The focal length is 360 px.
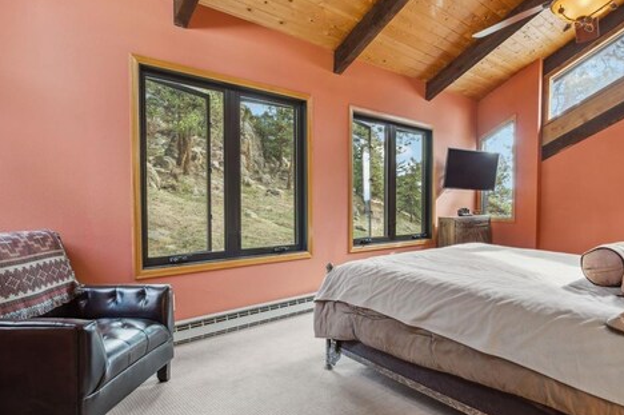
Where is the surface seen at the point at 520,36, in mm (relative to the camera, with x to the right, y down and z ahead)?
(2630, -2140, 4222)

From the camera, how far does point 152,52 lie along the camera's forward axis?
308 cm

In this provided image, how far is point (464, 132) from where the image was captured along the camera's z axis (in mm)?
5416

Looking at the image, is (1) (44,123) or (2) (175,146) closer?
(1) (44,123)

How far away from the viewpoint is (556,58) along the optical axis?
15.0ft

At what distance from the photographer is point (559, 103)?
15.1ft

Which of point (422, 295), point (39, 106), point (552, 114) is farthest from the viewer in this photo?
point (552, 114)

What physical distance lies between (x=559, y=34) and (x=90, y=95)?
5194 mm

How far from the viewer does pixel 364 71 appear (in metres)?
4.35

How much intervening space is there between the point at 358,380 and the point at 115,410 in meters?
1.41

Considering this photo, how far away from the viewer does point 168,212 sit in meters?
3.29

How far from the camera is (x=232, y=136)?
3.54m

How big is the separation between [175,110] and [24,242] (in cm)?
153

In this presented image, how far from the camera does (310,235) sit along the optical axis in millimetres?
3933

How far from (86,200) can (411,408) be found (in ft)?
8.70

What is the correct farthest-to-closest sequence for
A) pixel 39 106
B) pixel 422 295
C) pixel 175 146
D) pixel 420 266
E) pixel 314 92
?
pixel 314 92 > pixel 175 146 > pixel 39 106 > pixel 420 266 > pixel 422 295

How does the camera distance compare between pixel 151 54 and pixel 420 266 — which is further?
pixel 151 54

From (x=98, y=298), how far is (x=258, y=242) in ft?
5.00

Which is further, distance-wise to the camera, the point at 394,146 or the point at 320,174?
the point at 394,146

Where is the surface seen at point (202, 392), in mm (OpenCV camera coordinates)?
(-661, 1147, 2279)

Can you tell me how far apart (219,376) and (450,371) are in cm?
156

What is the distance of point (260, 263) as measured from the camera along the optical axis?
11.9 feet

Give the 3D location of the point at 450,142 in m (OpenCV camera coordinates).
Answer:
(2.12, -0.99, 5.22)
